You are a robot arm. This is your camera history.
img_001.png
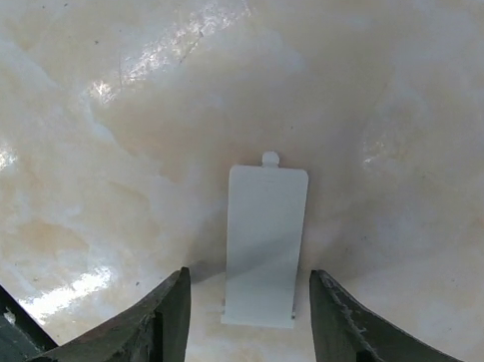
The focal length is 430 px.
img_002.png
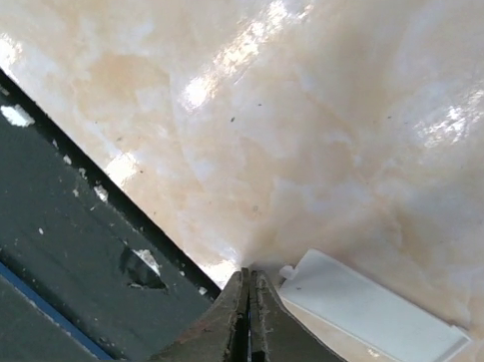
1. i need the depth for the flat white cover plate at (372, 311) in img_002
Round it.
The flat white cover plate at (372, 311) in img_002 appears at a camera distance of 15 centimeters.
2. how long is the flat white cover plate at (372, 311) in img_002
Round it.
The true length of the flat white cover plate at (372, 311) in img_002, not its pixel size, is 7 centimeters.
